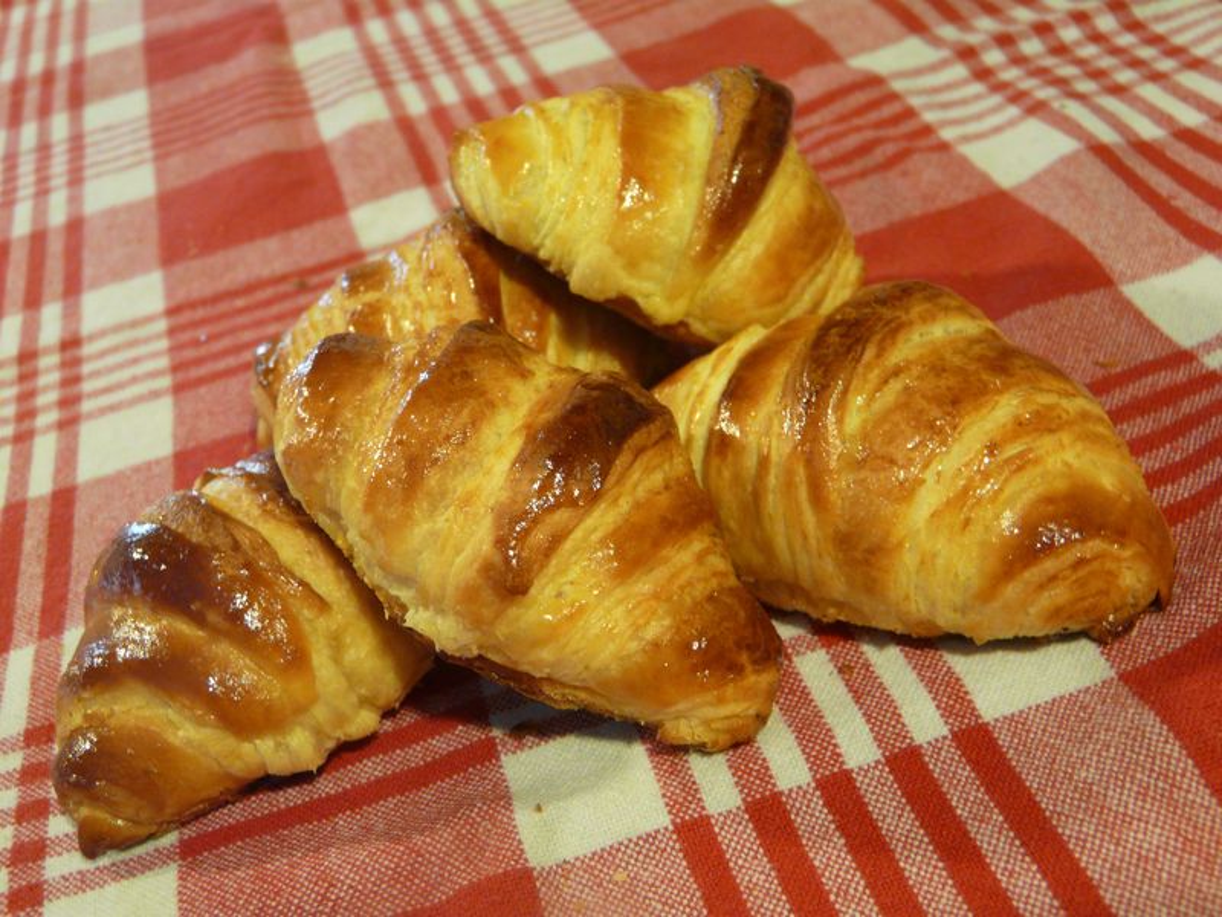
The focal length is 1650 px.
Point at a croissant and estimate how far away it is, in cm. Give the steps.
Position in the image: (921, 476)
Edge pixels: (660, 384), (1169, 567)
Apparent size = √((1169 - 660)² + (567 - 384)²) = 541 px
True size ≈ 10.0 cm
Distance = focal length × true size / apparent size = 1650 × 10.0 / 541 = 30.5 cm
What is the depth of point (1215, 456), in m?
0.340
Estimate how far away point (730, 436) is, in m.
0.320
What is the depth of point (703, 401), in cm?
33.1
